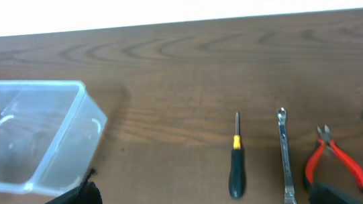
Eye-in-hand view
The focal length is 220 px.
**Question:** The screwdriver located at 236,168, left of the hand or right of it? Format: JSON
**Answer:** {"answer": "right"}

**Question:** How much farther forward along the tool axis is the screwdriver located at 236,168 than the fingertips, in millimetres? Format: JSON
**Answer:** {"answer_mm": 193}

